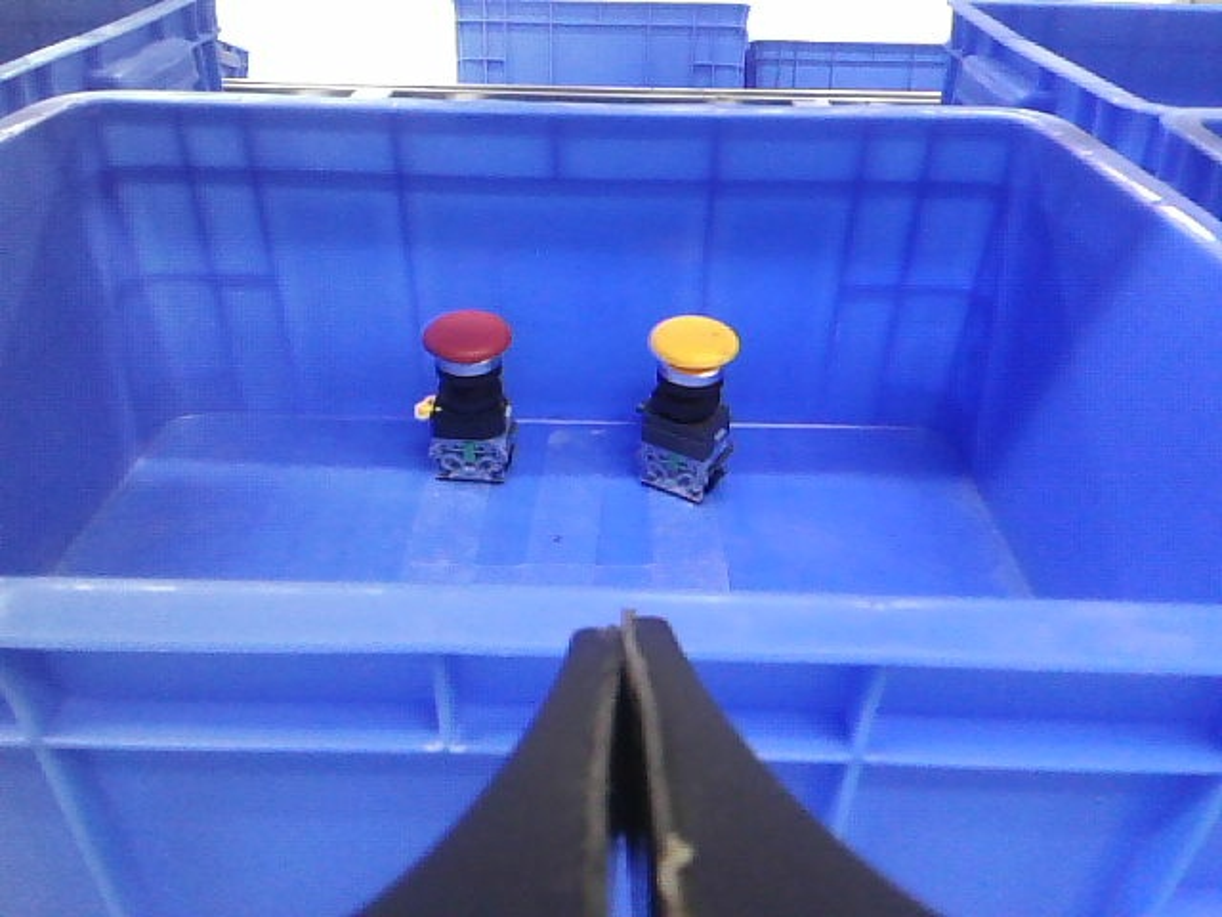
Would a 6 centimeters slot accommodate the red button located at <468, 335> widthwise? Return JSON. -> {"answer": true}
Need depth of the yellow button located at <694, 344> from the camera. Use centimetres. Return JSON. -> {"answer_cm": 38.3}
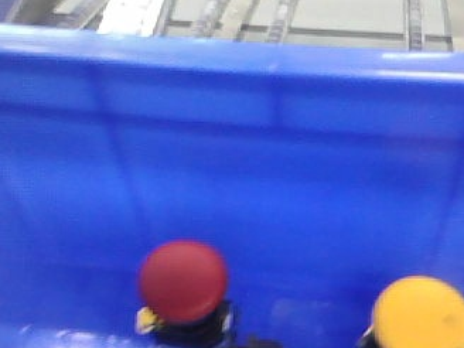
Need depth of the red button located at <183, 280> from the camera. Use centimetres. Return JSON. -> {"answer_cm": 28.4}
